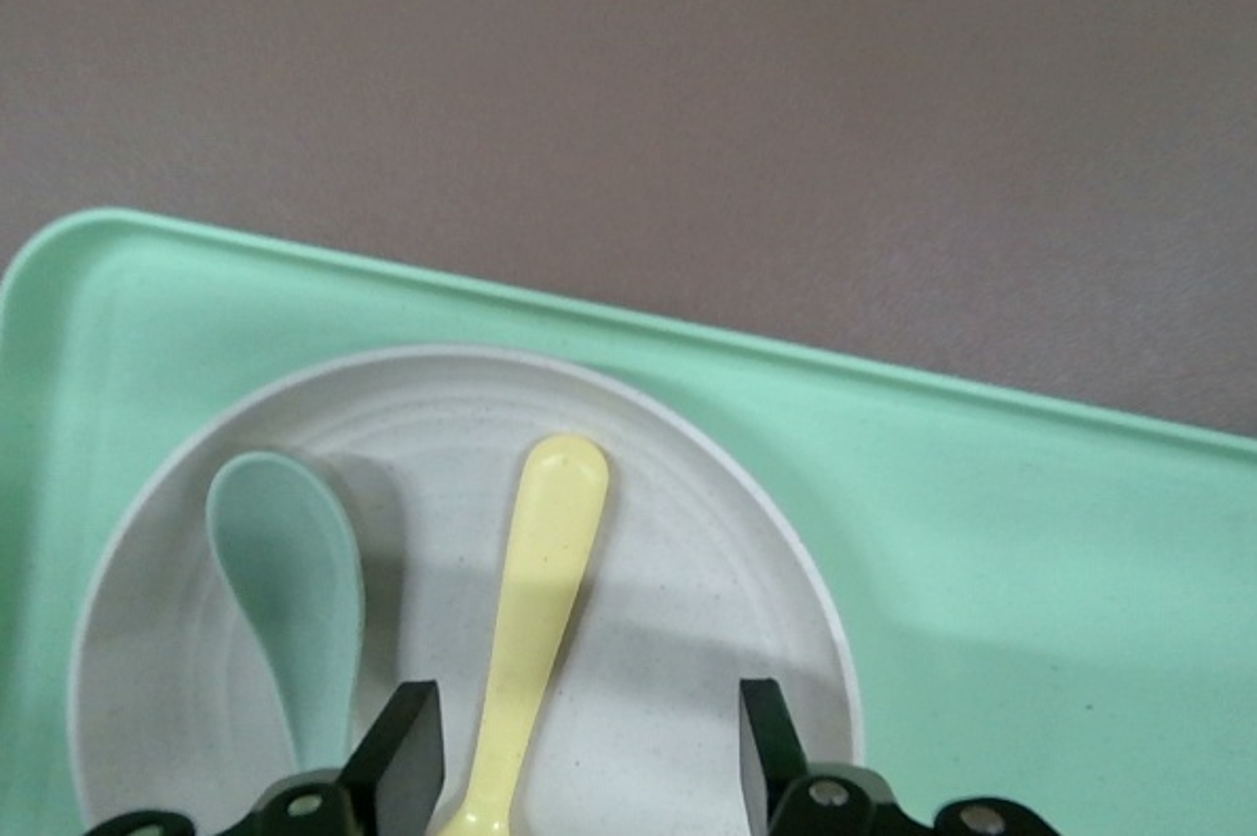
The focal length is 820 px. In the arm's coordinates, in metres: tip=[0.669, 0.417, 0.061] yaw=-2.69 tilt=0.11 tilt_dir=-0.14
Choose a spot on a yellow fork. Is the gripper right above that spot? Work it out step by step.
Yellow fork: at (539, 606)
Going straight down, the gripper lands at: (619, 632)
Gap right in the picture: about -0.020 m
Gap up in the picture: about 0.009 m
Picture right, in the arm's axes = (cos(yaw), sin(yaw)) = (cos(-2.69), sin(-2.69)) = (-0.900, -0.436)
Picture up, in the arm's axes = (-sin(yaw), cos(yaw)) = (0.436, -0.900)
Move = gap right * picture right + gap up * picture up = -0.020 * (-0.900, -0.436) + 0.009 * (0.436, -0.900) = (0.022, 0.001) m
Target = tip + move = (0.669, 0.417) + (0.022, 0.001) = (0.691, 0.418) m
Distance to move = sqrt(0.022^2 + 0.001^2) = 0.022 m
Lined up (within 0.02 m)? 0.022 >= 0.02, so no
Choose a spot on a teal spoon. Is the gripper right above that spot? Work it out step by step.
Teal spoon: at (288, 566)
Going straight down, the gripper lands at: (619, 632)
Gap right in the picture: about -0.082 m
Gap up in the picture: about 0.021 m
Picture right, in the arm's axes = (cos(yaw), sin(yaw)) = (cos(-2.69), sin(-2.69)) = (-0.900, -0.436)
Picture up, in the arm's axes = (-sin(yaw), cos(yaw)) = (0.436, -0.900)
Move = gap right * picture right + gap up * picture up = -0.082 * (-0.900, -0.436) + 0.021 * (0.436, -0.900) = (0.083, 0.017) m
Target = tip + move = (0.669, 0.417) + (0.083, 0.017) = (0.752, 0.434) m
Distance to move = sqrt(0.083^2 + 0.017^2) = 0.085 m
Lined up (within 0.02 m)? 0.085 >= 0.02, so no
